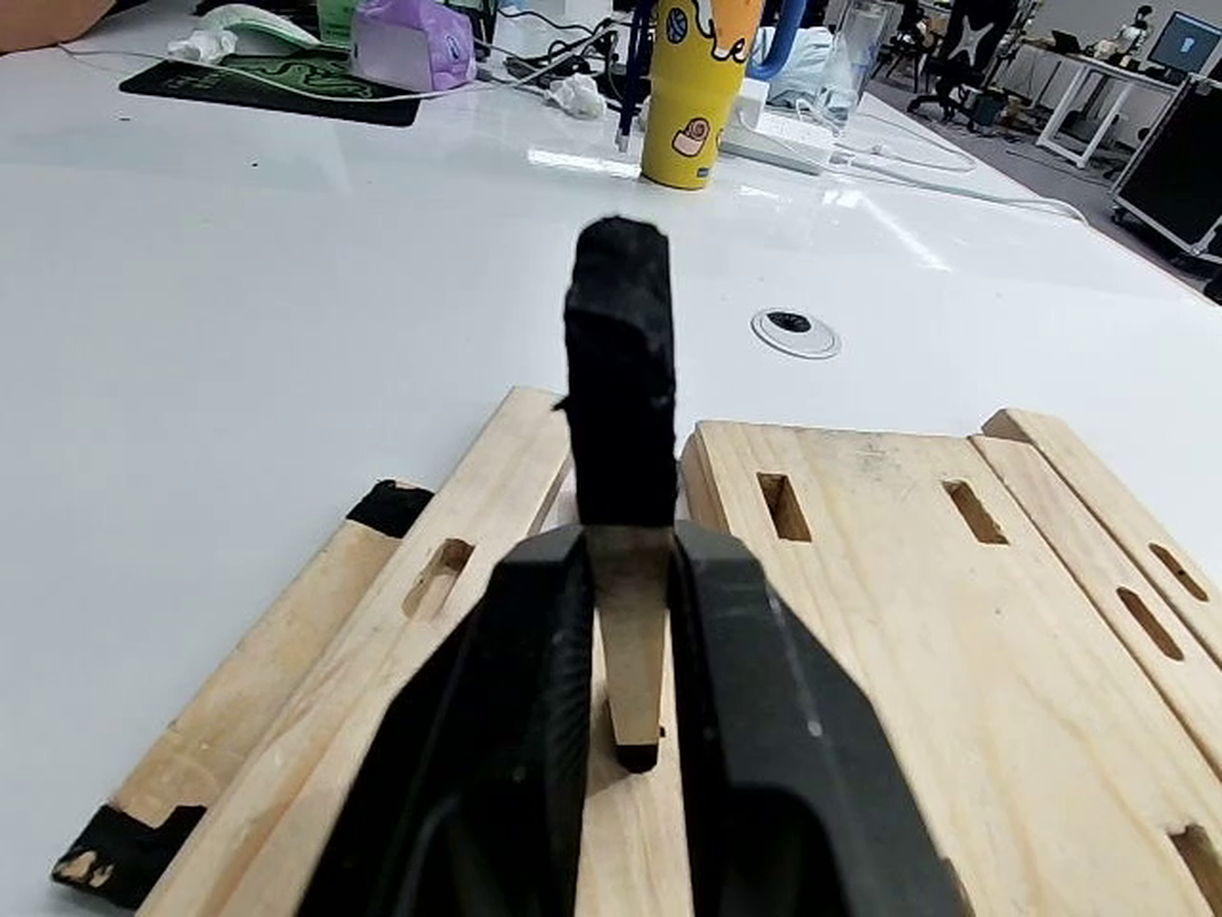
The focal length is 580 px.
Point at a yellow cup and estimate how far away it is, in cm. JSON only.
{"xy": [701, 46], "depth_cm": 46.6}
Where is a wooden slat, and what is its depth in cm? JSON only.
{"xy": [1054, 772], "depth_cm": 16.1}
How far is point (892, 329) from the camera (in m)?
0.399
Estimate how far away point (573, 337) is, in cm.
6.5
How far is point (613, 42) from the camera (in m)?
0.765
